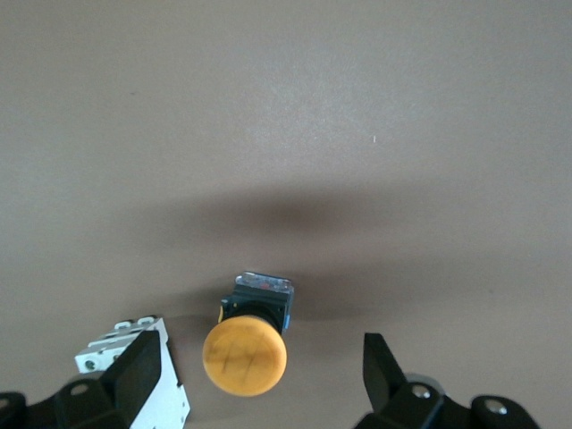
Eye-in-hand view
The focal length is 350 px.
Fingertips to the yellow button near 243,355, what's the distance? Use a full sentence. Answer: From the end effector fingertips to the yellow button near 243,355 it is 15 mm.
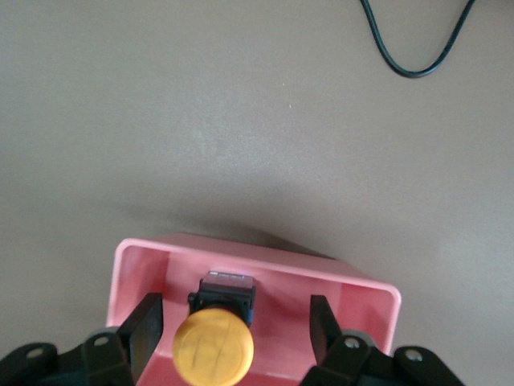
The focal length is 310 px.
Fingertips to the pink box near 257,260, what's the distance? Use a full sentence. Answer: From the end effector fingertips to the pink box near 257,260 it is 29 mm.
